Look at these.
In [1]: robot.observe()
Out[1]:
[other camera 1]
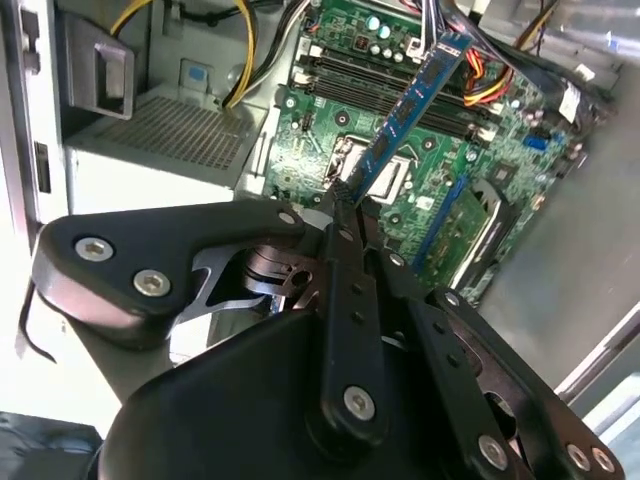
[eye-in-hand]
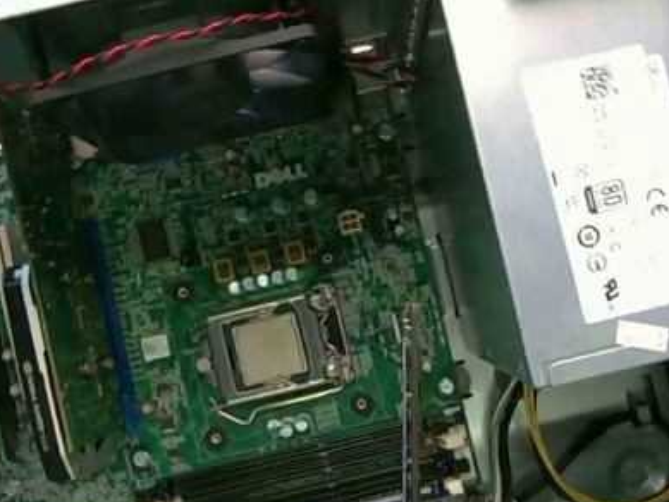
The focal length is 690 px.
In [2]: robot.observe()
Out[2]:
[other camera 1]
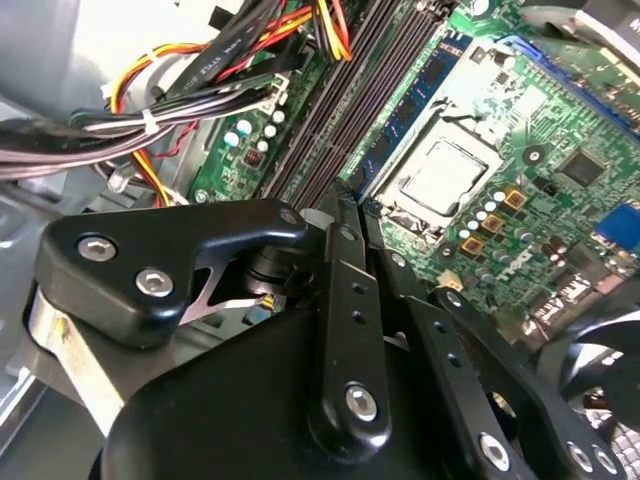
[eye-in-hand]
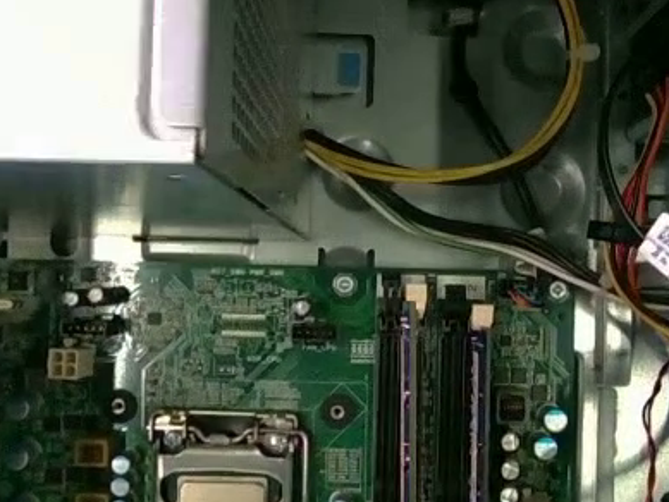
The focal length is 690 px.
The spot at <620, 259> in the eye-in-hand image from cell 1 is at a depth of 19.8 cm.
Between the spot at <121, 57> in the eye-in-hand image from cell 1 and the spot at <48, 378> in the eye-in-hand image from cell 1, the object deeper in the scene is the spot at <48, 378> in the eye-in-hand image from cell 1.
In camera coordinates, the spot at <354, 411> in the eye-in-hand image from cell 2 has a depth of 22.9 cm.
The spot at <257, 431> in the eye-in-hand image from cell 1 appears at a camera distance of 34.0 cm.
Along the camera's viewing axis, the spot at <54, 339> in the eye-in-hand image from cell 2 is 23.6 cm out.
